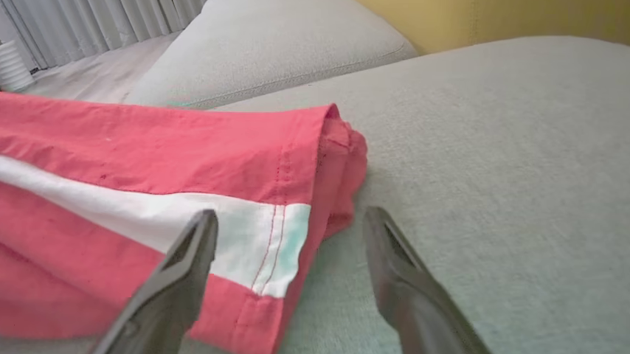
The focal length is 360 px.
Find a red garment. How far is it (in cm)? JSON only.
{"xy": [23, 197], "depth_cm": 18.0}
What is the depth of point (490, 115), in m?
0.269
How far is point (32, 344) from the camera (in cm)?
19.1
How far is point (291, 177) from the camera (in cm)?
17.3
